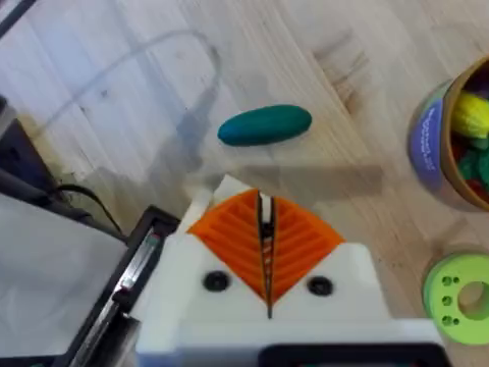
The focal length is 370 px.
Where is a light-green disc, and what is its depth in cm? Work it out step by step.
Position in the image: (476, 325)
Opposite edges: (472, 254), (472, 344)
Apparent size = 344 - 254 = 90 px
Actual size ~ 8.7 cm
Distance = focal length * actual size / apparent size = 370 * 8.7 / 90 = 35.8 cm
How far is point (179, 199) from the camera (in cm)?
37.7
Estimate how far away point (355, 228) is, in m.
0.377
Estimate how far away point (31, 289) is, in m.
0.147
